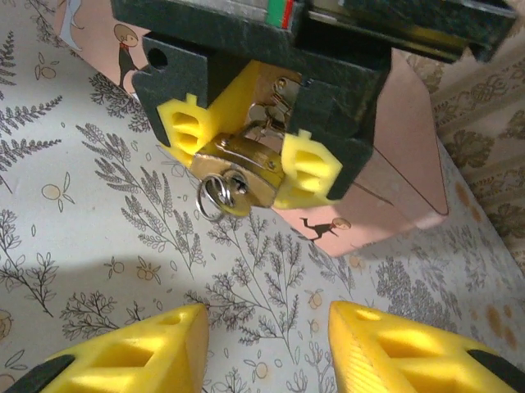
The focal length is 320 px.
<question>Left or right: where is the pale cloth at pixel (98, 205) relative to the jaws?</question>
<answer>Left!</answer>
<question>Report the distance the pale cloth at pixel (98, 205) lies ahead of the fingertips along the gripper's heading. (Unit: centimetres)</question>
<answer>Approx. 9 centimetres.</answer>
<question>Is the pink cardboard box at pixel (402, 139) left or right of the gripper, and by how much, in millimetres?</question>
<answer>90 millimetres to the right, more or less.</answer>
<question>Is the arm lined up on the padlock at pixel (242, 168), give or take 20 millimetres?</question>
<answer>no</answer>
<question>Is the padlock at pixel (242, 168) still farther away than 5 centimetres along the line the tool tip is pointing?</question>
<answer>no</answer>
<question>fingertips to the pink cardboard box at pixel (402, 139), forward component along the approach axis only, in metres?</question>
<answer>0.14 metres or so.</answer>
